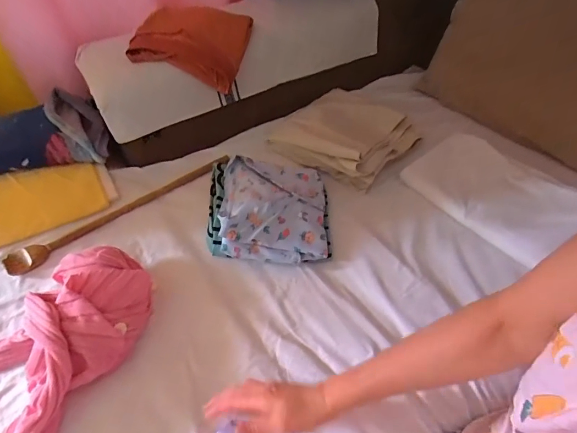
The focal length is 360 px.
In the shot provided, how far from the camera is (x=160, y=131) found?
75.4cm

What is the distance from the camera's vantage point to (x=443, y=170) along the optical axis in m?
0.82

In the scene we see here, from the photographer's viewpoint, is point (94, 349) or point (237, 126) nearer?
point (94, 349)

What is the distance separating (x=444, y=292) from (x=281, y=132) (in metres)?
0.46

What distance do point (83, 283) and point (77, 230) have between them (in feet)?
0.51

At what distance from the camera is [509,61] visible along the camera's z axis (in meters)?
0.93

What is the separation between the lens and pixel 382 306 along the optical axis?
0.62m

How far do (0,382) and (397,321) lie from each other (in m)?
0.59

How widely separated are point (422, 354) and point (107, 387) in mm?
411

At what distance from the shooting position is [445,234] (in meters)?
0.73

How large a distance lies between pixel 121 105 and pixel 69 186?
0.19 m

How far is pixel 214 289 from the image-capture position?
1.991 ft

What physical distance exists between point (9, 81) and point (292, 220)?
0.72 meters

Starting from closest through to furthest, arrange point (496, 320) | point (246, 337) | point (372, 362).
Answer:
point (496, 320), point (372, 362), point (246, 337)

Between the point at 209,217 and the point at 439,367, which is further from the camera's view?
the point at 209,217

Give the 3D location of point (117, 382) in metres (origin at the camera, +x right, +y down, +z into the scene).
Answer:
(-0.235, 0.228, 0.492)

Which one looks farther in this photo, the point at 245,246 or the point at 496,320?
the point at 245,246

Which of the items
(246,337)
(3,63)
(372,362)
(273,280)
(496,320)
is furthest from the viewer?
(3,63)

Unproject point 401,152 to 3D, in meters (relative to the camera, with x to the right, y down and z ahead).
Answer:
(0.259, -0.148, 0.845)

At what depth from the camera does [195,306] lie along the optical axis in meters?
0.59

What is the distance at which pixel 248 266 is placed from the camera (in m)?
0.63

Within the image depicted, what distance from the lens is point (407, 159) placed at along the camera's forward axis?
84.1 cm

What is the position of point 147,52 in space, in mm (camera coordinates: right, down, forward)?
(-280, -324, 708)
